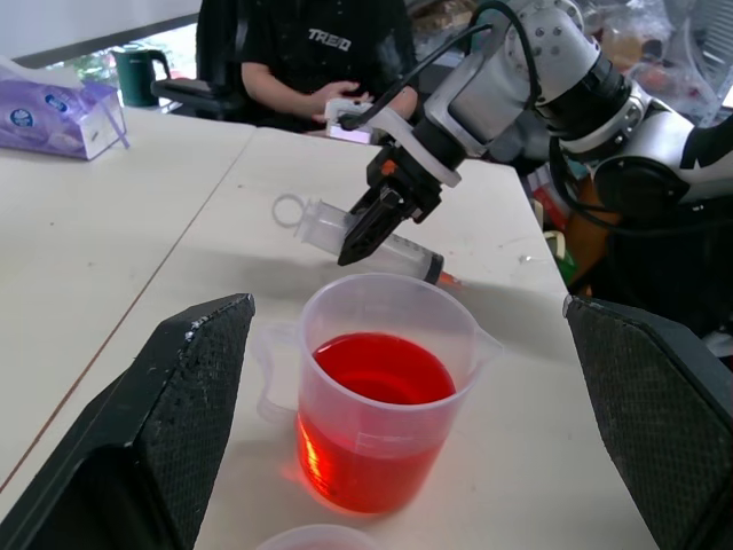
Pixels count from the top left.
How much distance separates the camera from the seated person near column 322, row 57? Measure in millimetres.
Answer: I'd say 1033 millimetres.
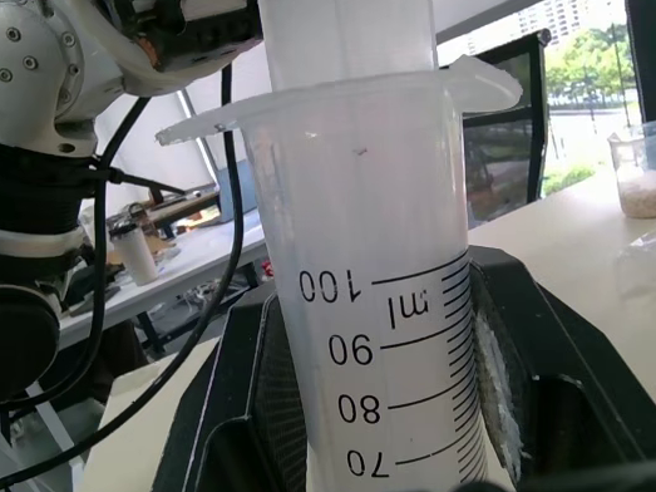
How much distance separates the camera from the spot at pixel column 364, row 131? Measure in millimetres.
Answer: I'd say 67 millimetres.
